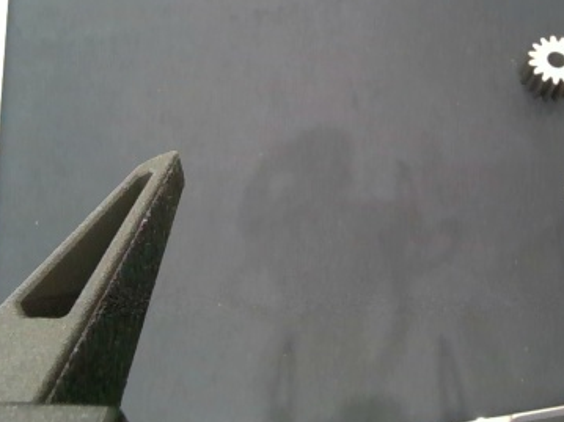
So is pixel x=424, y=358 further from the camera than 20cm, would you say? Yep
What's the distance to pixel x=387, y=377 from the camera position? Approx. 34.4cm
I want to know how far pixel x=261, y=132 is from the camera. Approx. 41.1cm
Estimate the distance that separates pixel x=489, y=378 and pixel x=98, y=127. Approx. 35.4cm
How far into the scene is pixel x=462, y=212, counting from the camera? Approx. 36.9cm
